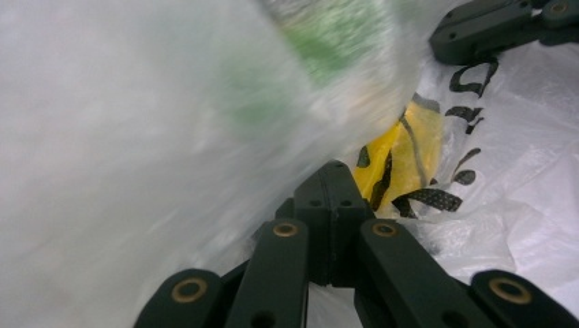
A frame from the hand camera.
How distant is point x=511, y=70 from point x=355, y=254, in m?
Roughly 0.157 m

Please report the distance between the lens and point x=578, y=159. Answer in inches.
Roughly 5.5 in

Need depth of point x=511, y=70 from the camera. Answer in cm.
Roughly 16.4 cm

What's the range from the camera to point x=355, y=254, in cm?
Roughly 7.8 cm

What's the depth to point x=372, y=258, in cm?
Roughly 6.2 cm

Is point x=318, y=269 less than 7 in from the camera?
Yes

